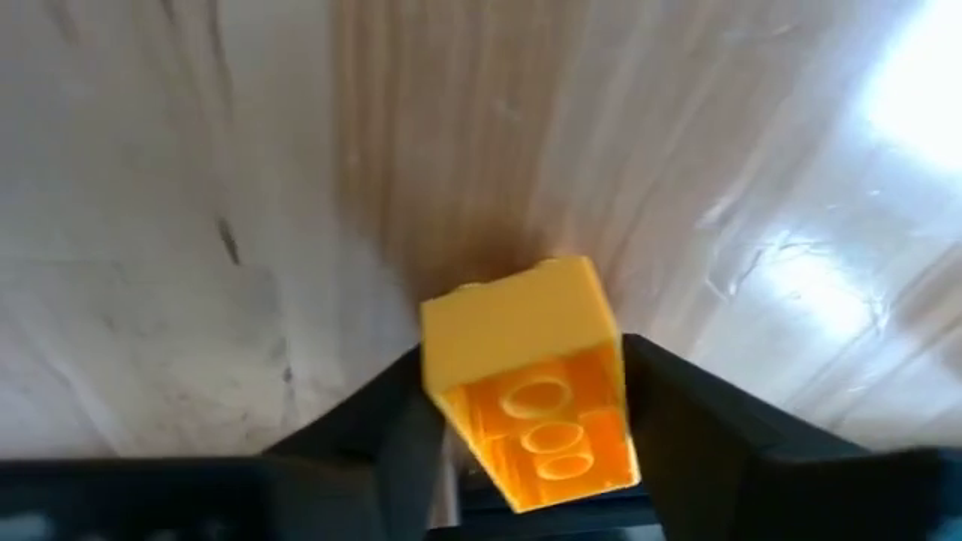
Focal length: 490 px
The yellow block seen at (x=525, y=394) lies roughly 0.03 meters from the fingertips.
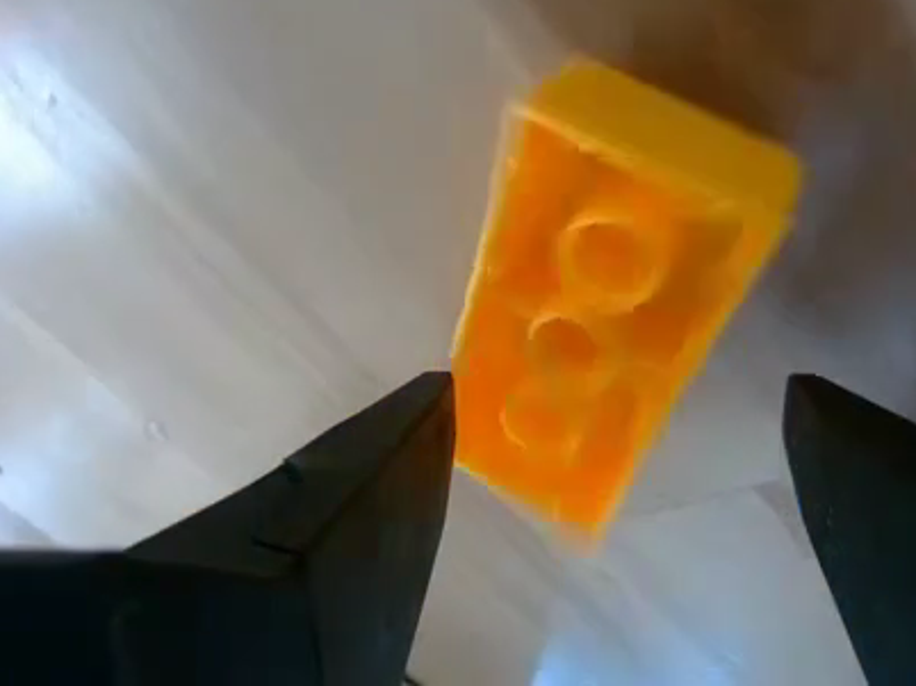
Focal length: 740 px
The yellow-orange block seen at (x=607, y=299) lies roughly 0.03 meters from the fingertips.
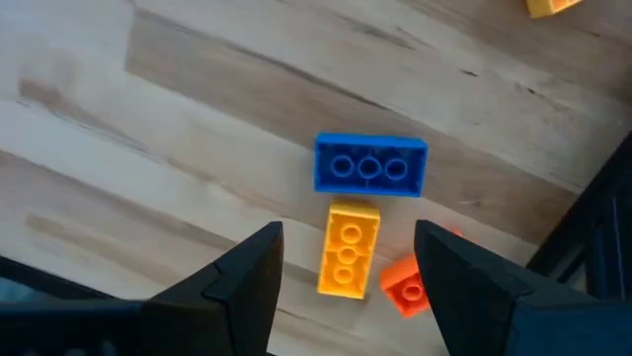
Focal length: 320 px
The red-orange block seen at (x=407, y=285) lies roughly 0.13 meters from the fingertips.
